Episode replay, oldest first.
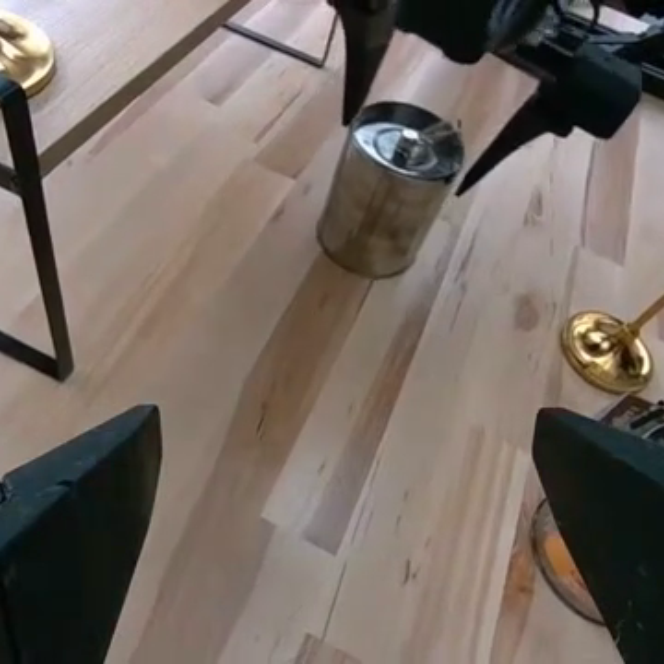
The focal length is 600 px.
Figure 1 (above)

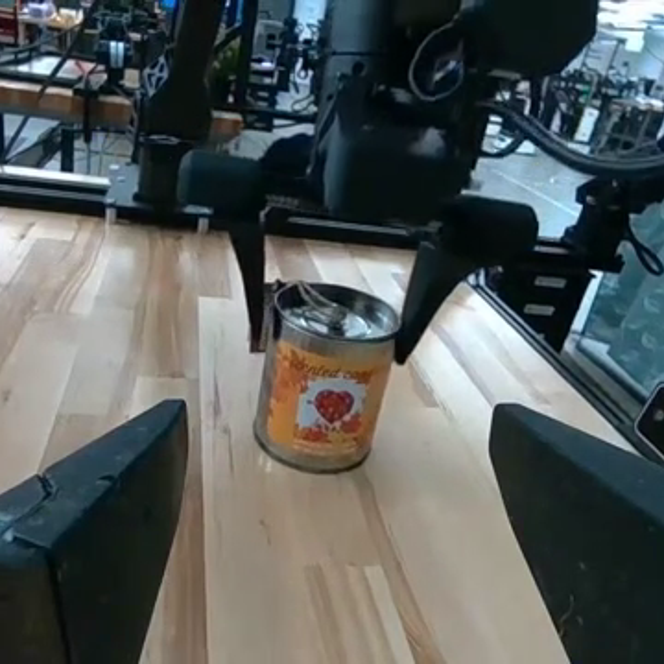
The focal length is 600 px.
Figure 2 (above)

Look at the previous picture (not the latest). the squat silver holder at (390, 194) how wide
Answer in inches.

2.8 inches

